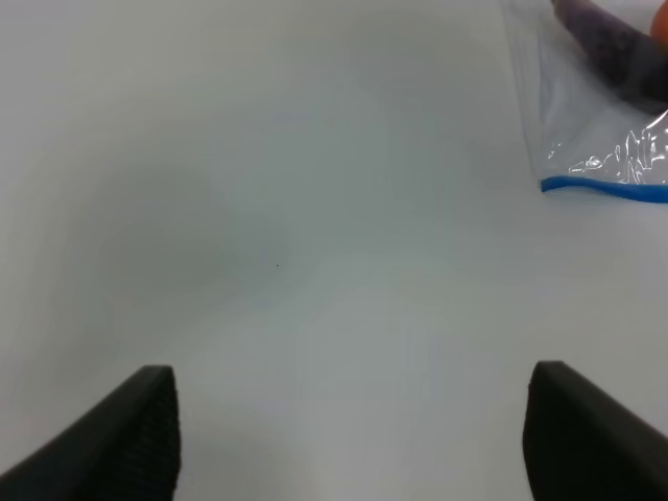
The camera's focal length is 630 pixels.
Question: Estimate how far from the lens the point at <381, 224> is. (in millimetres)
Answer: 491 millimetres or so.

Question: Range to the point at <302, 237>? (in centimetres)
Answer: Around 48.4 centimetres.

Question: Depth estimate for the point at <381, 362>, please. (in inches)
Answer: Roughly 16.6 inches.

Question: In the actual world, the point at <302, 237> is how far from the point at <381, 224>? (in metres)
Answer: It's about 0.062 metres.

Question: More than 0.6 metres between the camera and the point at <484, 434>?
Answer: no

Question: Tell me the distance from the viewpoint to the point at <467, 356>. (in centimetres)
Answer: Estimated at 42.5 centimetres.

